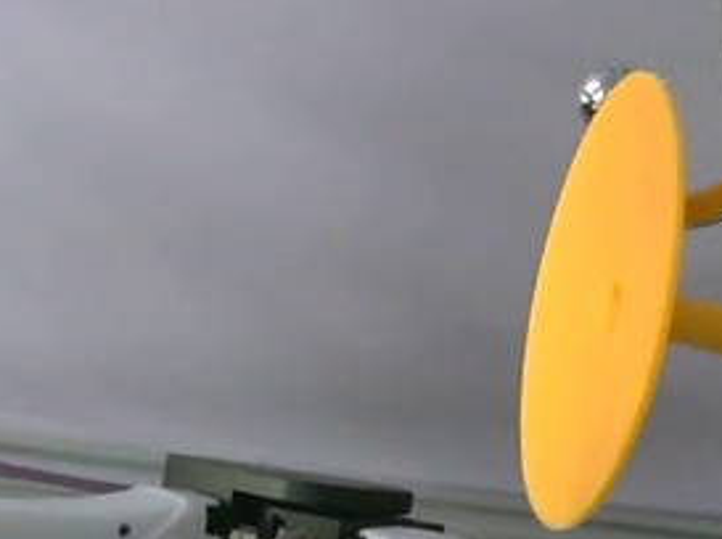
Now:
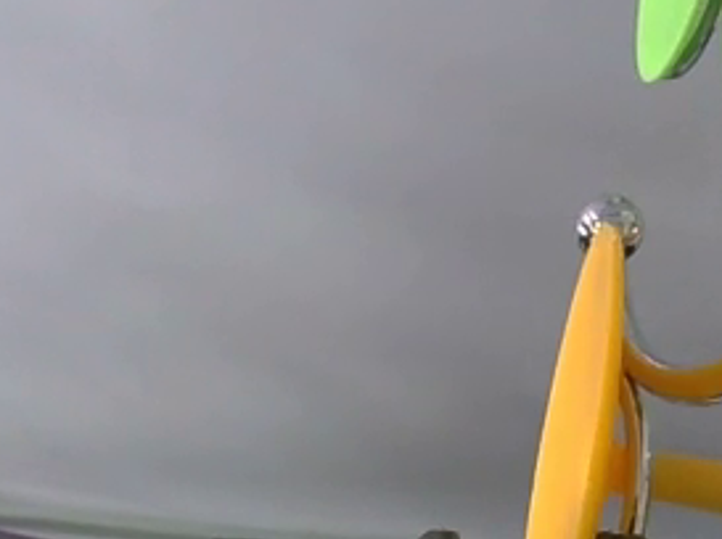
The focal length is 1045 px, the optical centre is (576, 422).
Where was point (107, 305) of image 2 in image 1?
[70, 212]
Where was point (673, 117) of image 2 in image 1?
[644, 50]
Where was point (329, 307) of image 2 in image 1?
[296, 226]
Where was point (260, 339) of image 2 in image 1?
[225, 255]
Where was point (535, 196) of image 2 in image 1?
[506, 122]
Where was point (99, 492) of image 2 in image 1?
[50, 409]
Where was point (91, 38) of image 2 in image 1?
out of view
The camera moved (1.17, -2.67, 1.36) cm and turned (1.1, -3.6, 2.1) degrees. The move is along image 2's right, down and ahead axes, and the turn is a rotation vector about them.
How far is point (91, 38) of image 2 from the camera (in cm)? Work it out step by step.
Same point in image 1: out of view, so can't triangulate
Depth ≈ 40.8 cm
